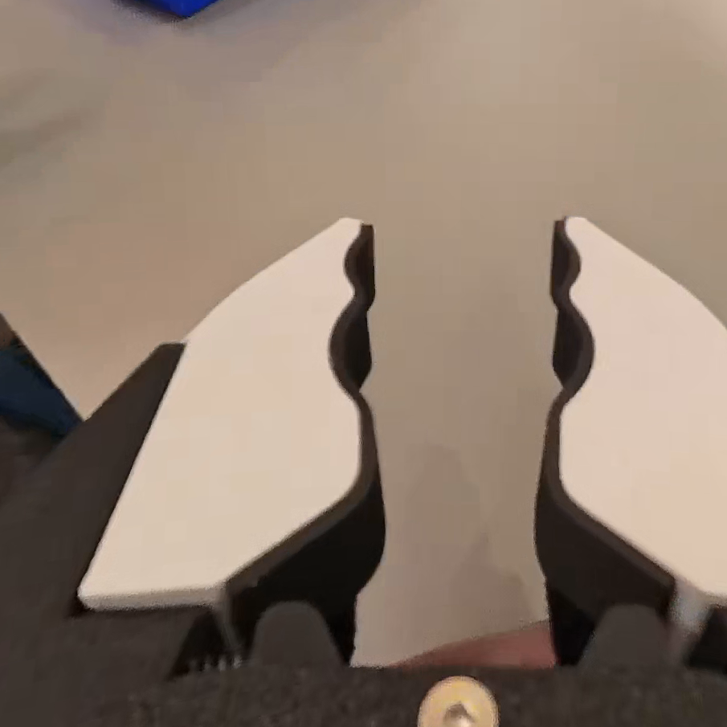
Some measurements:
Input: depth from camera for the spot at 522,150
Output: about 27.4 centimetres
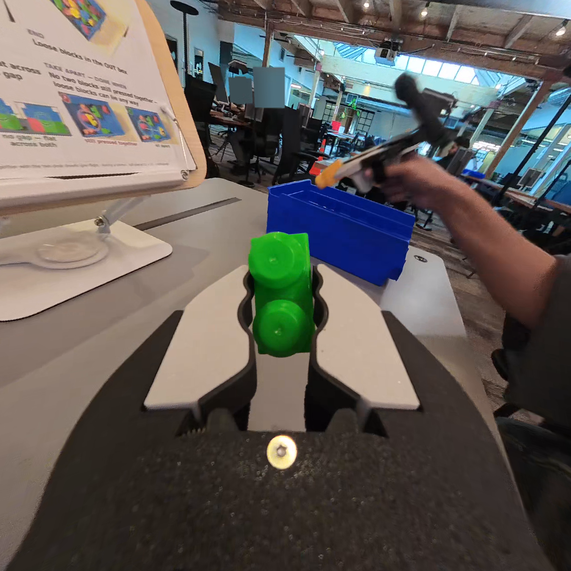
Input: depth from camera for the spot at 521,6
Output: about 254.5 centimetres
